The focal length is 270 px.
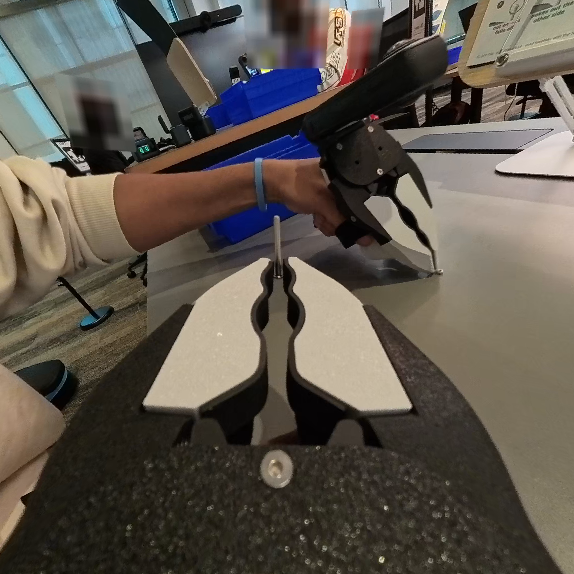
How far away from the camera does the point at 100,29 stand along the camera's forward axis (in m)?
3.535

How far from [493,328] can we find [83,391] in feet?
5.919

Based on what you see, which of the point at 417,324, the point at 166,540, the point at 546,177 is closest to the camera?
the point at 166,540

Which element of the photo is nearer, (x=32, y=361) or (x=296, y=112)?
(x=296, y=112)

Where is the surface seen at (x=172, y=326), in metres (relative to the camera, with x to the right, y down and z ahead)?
(-0.036, 0.012, 0.085)

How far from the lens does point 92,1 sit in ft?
11.158

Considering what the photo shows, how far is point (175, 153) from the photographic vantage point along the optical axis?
70.1 cm

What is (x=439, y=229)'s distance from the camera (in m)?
0.314

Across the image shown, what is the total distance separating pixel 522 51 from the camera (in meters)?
0.279

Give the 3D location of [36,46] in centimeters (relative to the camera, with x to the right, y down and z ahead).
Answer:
(-326.4, -314.7, 337.1)

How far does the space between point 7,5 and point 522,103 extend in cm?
576.8

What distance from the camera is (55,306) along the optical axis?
2.458m

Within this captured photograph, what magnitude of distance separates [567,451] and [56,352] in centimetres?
238.1

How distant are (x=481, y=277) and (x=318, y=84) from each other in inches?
38.36

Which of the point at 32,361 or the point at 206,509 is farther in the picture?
the point at 32,361

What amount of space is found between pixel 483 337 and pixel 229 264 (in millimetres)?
310

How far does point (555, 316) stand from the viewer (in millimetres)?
189

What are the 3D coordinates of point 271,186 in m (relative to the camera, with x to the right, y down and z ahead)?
(-0.018, -0.115, 0.306)

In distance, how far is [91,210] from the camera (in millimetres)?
304

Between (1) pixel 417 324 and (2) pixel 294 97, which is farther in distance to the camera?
(2) pixel 294 97

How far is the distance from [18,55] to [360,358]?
18.592 ft

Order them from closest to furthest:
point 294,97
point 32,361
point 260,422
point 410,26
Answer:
point 260,422, point 294,97, point 410,26, point 32,361

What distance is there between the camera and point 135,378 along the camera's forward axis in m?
0.069
